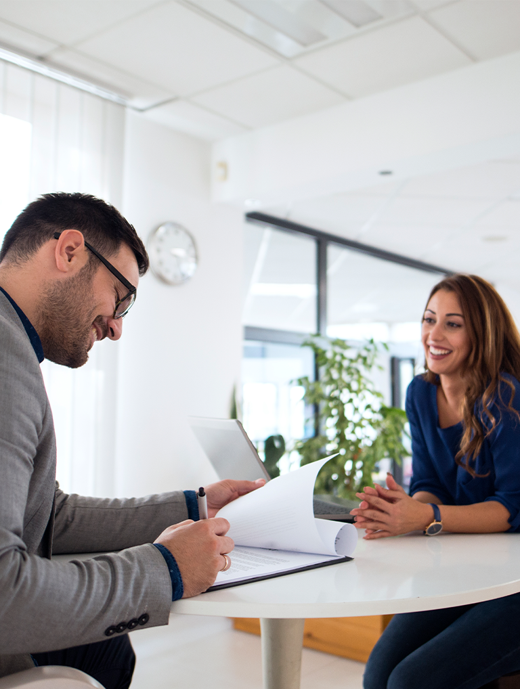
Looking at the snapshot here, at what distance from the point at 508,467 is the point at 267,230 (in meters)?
3.99

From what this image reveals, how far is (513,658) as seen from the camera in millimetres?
1386

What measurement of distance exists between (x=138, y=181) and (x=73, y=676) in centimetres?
324

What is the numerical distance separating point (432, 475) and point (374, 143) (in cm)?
225

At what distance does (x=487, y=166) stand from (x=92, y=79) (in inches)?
102

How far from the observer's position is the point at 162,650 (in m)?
3.11

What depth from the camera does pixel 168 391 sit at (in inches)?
156

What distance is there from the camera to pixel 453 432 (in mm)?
1844

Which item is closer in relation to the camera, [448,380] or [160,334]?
[448,380]

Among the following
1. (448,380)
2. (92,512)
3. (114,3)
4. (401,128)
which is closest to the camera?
(92,512)

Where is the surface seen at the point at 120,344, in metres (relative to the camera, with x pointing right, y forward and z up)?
(-0.81, 3.71, 0.00)

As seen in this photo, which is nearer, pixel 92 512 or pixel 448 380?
pixel 92 512

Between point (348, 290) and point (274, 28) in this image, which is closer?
point (274, 28)

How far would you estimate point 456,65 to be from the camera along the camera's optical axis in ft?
10.6

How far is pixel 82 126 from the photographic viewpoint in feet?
11.6

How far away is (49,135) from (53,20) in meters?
0.63

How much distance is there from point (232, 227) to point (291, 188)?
2.05 ft

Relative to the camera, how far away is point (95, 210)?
1277 mm

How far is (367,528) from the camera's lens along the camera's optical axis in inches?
60.1

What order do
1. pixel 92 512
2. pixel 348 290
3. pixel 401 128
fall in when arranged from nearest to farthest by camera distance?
pixel 92 512 → pixel 401 128 → pixel 348 290

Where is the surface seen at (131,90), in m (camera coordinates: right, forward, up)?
(-0.71, 3.57, 1.42)

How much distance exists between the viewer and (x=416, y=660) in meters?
1.45

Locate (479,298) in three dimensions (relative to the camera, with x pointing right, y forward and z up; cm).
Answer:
(66, 193, 14)
